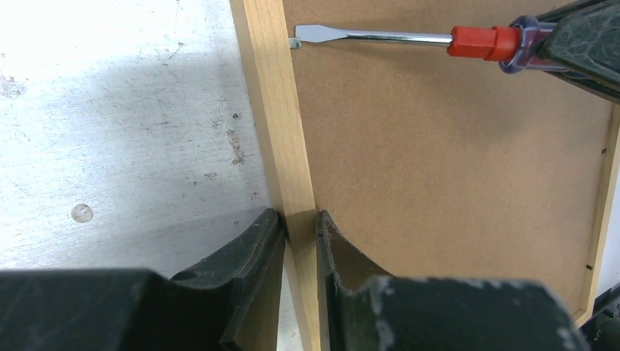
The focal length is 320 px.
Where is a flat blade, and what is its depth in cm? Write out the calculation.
Pixel: (316, 34)
Edge pixels: (295, 34), (346, 34)
Size in the image = 346 - 295 = 51 px
Real size: about 2.3 cm
Distance from the camera = focal length * real size / size in the image = 320 * 2.3 / 51 = 14.4 cm
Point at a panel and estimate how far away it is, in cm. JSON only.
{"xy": [439, 161], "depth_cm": 19.0}
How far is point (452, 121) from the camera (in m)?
0.187
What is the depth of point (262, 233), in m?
0.108
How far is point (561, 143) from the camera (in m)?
0.254
